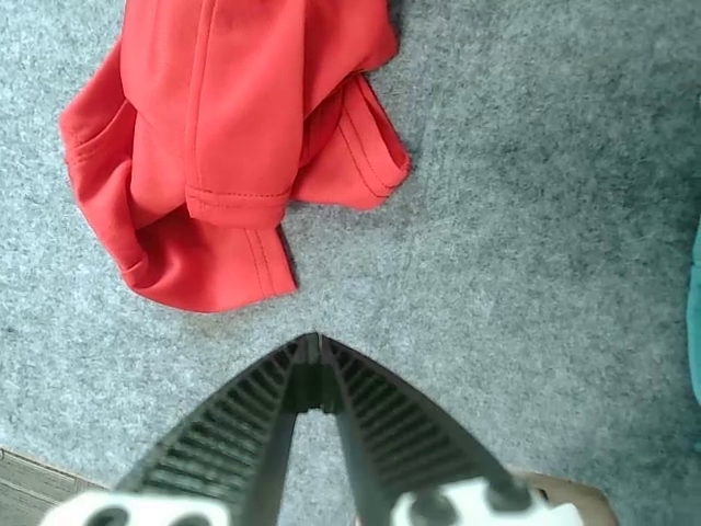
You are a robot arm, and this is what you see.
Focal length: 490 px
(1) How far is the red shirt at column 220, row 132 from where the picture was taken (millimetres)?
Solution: 206 millimetres
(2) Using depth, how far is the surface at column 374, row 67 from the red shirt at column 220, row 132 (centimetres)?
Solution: 8.1 centimetres
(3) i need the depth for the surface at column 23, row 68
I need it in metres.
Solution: 0.282 metres
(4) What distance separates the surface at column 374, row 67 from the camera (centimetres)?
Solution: 23.5 centimetres
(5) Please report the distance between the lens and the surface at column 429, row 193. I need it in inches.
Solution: 9.7 inches
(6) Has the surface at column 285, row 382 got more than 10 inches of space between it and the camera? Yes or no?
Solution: no
